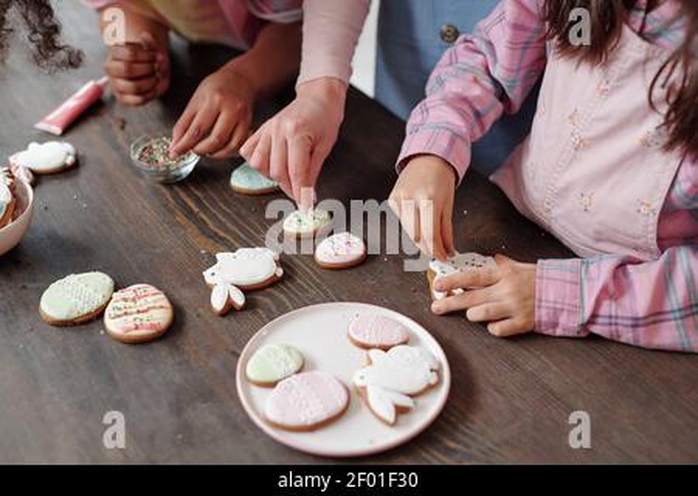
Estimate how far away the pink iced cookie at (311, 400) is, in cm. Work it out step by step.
Opposite edges: (264, 400), (349, 400)
Real size ≈ 8.8 cm
Apparent size = 349 - 264 = 85 px
Focal length ≈ 750 px
Distance = focal length × real size / apparent size = 750 × 8.8 / 85 = 77.6 cm
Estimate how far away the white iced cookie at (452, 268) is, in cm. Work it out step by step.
Opposite edges: (428, 282), (494, 261)
Real size ≈ 8.8 cm
Apparent size = √((494 - 428)² + (282 - 261)²) = 69 px
Distance = focal length × real size / apparent size = 750 × 8.8 / 69 = 95.7 cm
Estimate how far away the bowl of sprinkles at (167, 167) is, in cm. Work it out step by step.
Opposite edges: (131, 143), (189, 175)
Real size ≈ 9.7 cm
Apparent size = √((189 - 131)² + (175 - 143)²) = 66 px
Distance = focal length × real size / apparent size = 750 × 9.7 / 66 = 110.2 cm
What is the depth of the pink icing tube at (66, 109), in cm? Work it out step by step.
Opposite edges: (41, 130), (107, 77)
Real size ≈ 13.9 cm
Apparent size = √((107 - 41)² + (130 - 77)²) = 85 px
Distance = focal length × real size / apparent size = 750 × 13.9 / 85 = 122.6 cm
